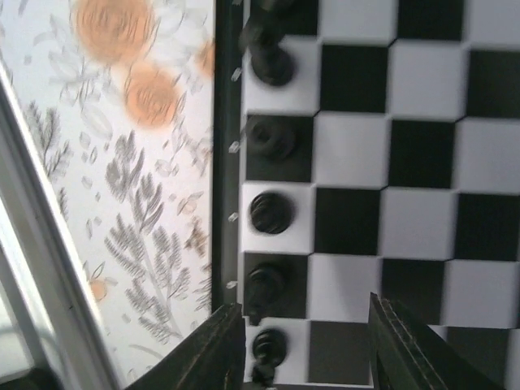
| the tiny black pawn at (270, 210) offset above or below gripper aim (wrist camera) | up by 2 millimeters |
